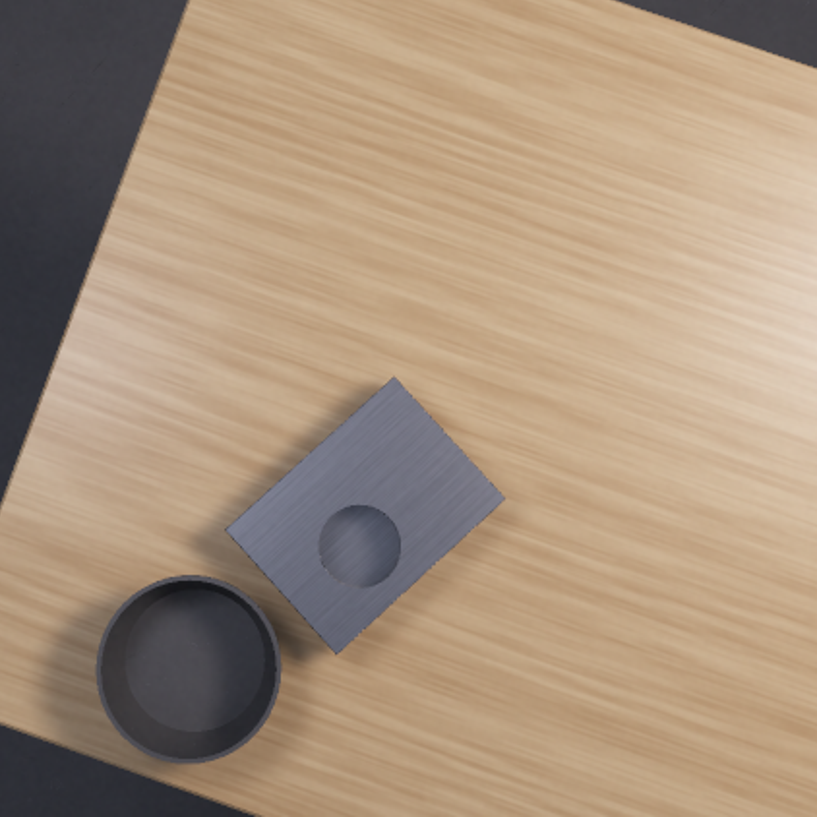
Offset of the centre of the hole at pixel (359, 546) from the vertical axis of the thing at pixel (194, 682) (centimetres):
11.0
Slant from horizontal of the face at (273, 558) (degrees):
0
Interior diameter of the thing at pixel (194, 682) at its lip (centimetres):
9.2
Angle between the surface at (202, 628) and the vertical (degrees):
90
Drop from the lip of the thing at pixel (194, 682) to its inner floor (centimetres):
3.8
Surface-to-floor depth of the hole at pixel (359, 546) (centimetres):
2.0
